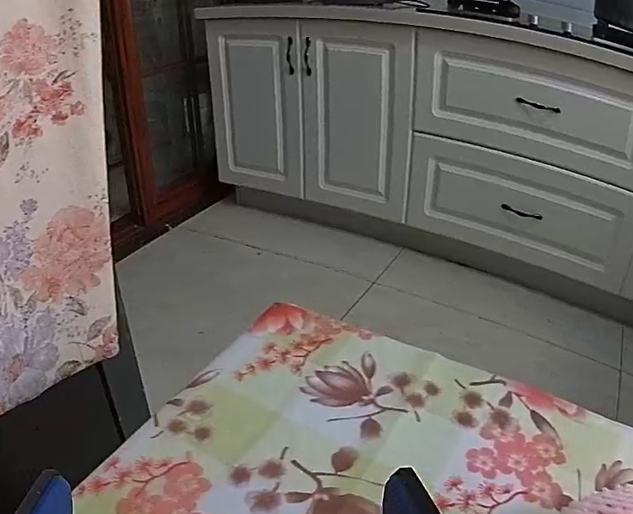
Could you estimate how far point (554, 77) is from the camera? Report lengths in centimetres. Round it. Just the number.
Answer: 131
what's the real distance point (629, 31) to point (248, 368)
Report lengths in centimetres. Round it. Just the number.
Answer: 159
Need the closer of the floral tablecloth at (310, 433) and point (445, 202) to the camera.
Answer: floral tablecloth at (310, 433)
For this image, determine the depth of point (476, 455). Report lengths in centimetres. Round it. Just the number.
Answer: 32
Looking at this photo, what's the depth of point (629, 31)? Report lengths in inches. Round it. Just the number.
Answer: 51
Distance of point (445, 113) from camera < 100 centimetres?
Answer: no
